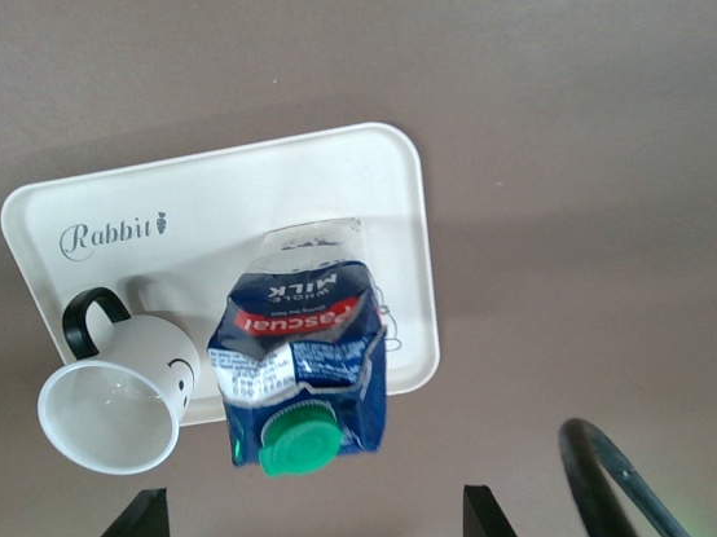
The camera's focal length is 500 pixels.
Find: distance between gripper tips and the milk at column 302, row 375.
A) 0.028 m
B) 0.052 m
B) 0.052 m
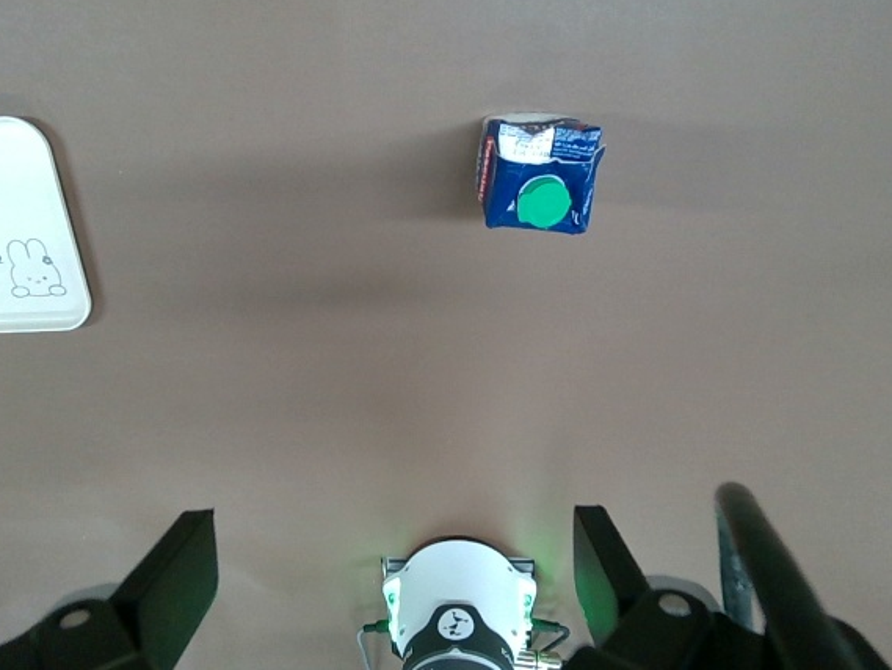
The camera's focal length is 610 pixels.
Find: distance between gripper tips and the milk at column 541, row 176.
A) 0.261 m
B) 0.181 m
A) 0.261 m
